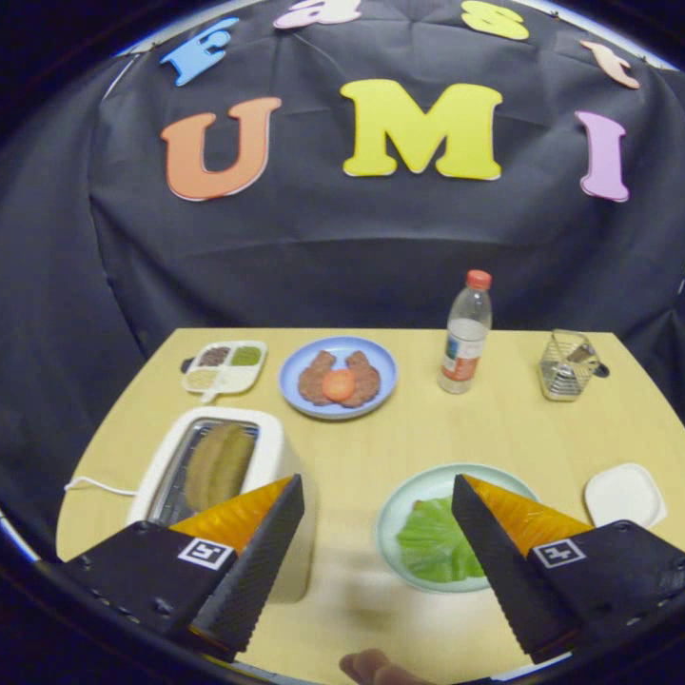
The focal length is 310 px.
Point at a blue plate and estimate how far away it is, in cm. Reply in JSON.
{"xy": [340, 345], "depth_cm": 59.6}
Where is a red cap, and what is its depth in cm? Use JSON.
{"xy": [479, 279], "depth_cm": 39.0}
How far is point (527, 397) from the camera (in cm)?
49.8
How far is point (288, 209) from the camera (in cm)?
60.3
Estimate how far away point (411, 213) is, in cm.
62.6
